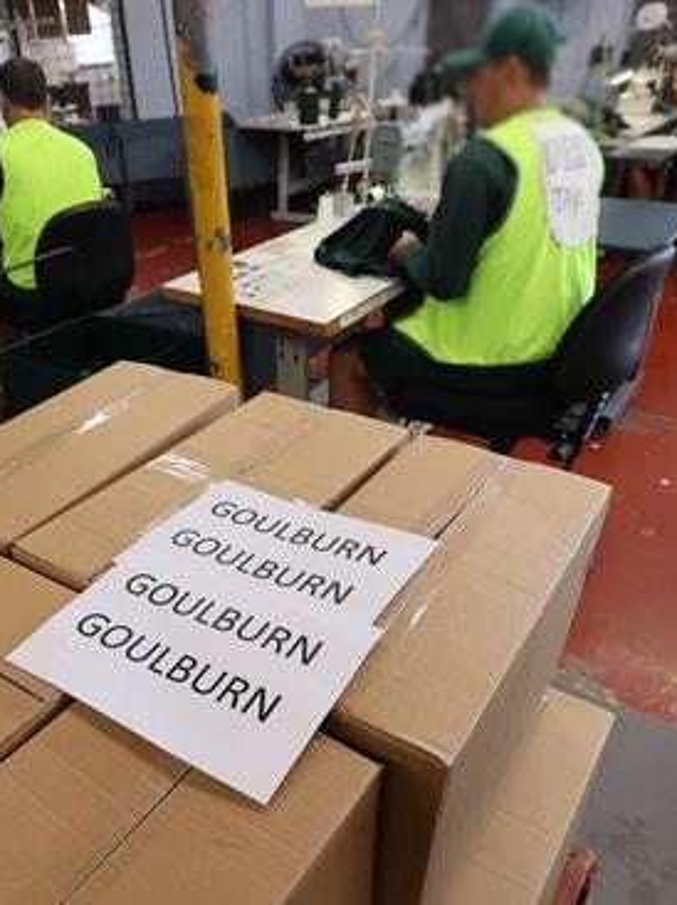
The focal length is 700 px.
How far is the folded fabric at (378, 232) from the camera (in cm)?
182.8
